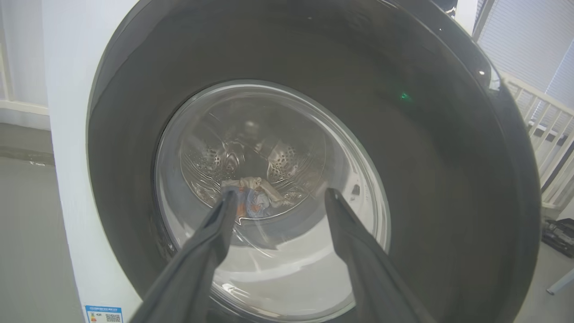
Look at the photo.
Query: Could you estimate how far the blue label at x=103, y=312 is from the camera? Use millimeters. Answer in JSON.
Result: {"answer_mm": 401}
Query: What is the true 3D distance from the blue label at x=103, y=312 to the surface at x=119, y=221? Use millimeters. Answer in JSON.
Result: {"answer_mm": 277}
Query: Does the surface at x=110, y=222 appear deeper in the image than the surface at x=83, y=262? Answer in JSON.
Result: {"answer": false}
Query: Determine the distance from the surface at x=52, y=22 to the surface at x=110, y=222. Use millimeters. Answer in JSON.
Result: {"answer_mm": 253}
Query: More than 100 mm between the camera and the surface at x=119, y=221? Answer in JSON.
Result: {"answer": true}
